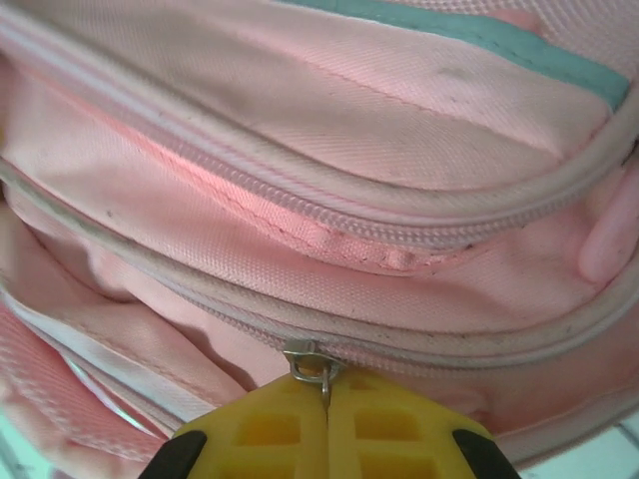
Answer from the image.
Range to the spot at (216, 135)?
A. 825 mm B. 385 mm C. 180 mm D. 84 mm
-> D
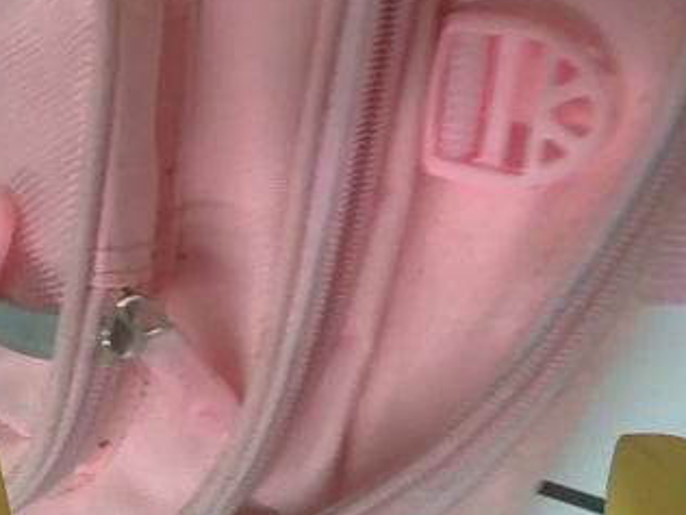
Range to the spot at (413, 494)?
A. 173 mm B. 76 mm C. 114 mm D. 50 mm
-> A
